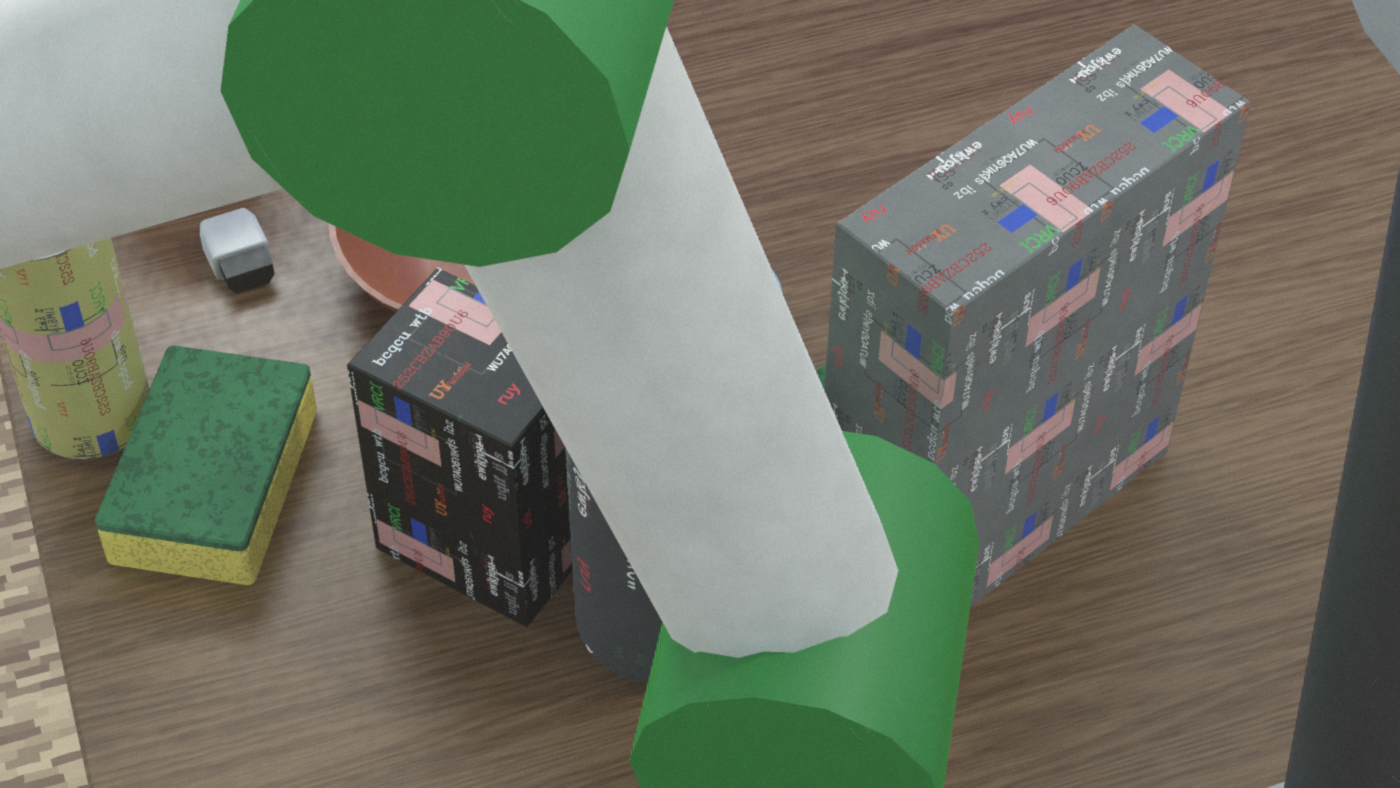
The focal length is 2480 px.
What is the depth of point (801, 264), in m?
1.151
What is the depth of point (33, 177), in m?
0.660
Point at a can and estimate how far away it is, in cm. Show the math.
Position in the image: (73, 350)
Edge pixels: (13, 371), (136, 340)
Size in the image = sqrt((136 - 13)**2 + (371 - 340)**2) = 127 px
Physical size ~ 5.2 cm
Depth = focal length * physical size / size in the image = 2480 * 5.2 / 127 = 101.5 cm
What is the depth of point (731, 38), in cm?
125.0
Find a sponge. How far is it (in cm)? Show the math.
Position in the image: (208, 465)
Edge pixels: (167, 572), (245, 355)
Size in the image = sqrt((245 - 167)**2 + (572 - 355)**2) = 231 px
Physical size ~ 10.3 cm
Depth = focal length * physical size / size in the image = 2480 * 10.3 / 231 = 110.6 cm
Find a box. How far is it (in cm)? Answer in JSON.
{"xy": [1040, 292], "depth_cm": 89.0}
